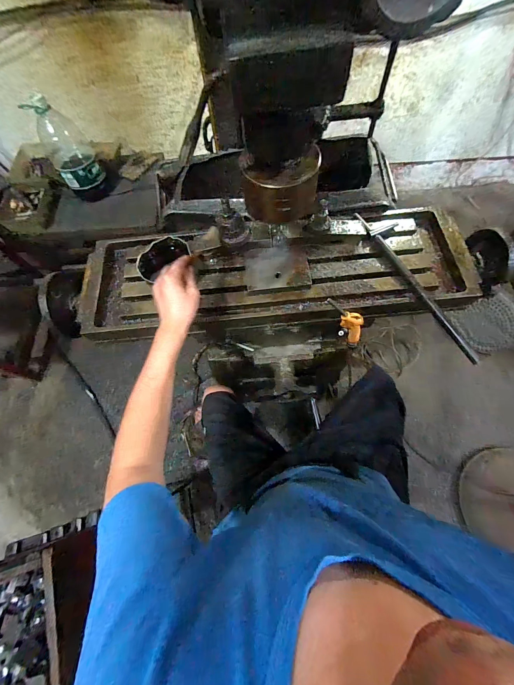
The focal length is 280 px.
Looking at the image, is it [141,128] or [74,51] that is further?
[141,128]

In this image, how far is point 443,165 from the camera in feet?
5.584

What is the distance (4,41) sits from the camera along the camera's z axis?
3.826 ft

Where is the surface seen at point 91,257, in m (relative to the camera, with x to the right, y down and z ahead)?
(-0.383, -0.197, 0.644)

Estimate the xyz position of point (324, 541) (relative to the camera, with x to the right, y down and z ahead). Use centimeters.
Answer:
(6.4, 18.8, 26.4)

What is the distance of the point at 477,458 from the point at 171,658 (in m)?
1.433

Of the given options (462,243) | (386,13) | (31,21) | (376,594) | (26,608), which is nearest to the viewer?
(376,594)

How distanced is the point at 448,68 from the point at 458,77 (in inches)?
2.87

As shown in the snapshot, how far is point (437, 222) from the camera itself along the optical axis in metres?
0.623

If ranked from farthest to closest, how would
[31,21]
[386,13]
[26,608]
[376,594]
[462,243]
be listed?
1. [31,21]
2. [462,243]
3. [26,608]
4. [386,13]
5. [376,594]

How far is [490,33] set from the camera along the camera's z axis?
115.7cm

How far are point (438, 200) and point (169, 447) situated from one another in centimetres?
225.9

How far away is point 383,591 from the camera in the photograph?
19.8cm

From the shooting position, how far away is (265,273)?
56.4cm

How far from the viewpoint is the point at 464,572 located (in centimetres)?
21.0

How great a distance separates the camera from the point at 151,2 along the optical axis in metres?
1.055

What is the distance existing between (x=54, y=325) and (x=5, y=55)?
1.187 m

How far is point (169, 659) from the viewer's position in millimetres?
173

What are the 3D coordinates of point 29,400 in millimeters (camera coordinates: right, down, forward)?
(-1166, 296, 1430)

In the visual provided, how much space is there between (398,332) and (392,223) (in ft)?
3.101

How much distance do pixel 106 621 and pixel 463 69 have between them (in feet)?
6.852

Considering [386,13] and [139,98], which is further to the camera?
[139,98]

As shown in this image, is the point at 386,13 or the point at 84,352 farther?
the point at 84,352
